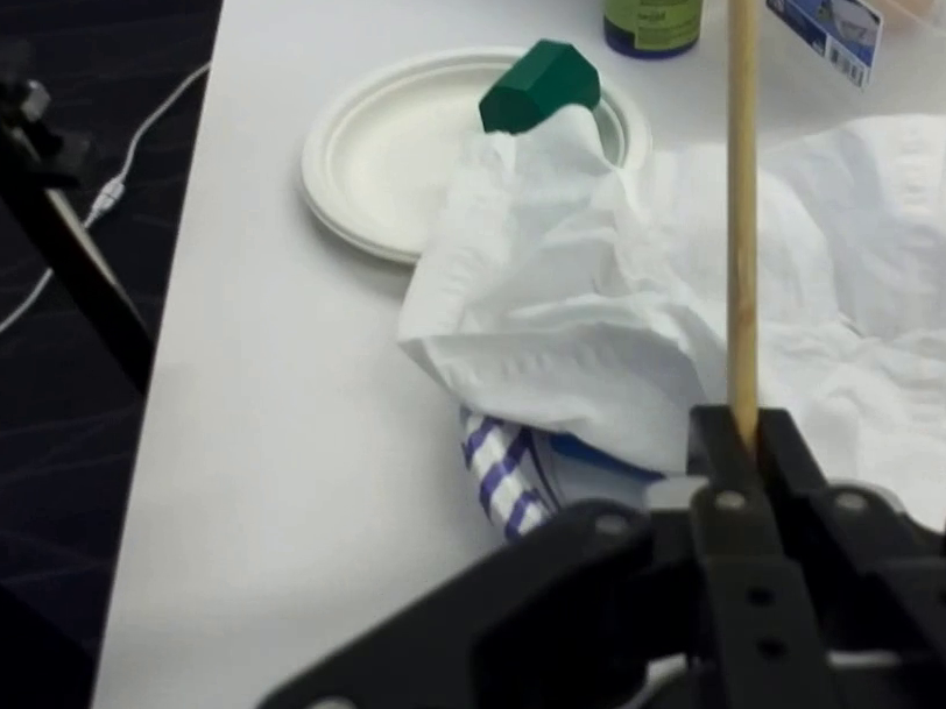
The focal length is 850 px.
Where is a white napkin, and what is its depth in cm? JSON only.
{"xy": [863, 331], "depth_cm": 24.4}
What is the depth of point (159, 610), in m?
0.25
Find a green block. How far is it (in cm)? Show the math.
Location: (548, 80)
Opposite edges: (479, 104), (592, 66)
Apparent size = sqrt((592 - 479)^2 + (104 - 66)^2) = 119 px
True size: about 5.3 cm
Depth = focal length * true size / apparent size = 850 * 5.3 / 119 = 37.9 cm
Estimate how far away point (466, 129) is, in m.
0.40
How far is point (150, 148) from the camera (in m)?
1.72
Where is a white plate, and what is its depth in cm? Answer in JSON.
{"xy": [387, 139], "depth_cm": 39.0}
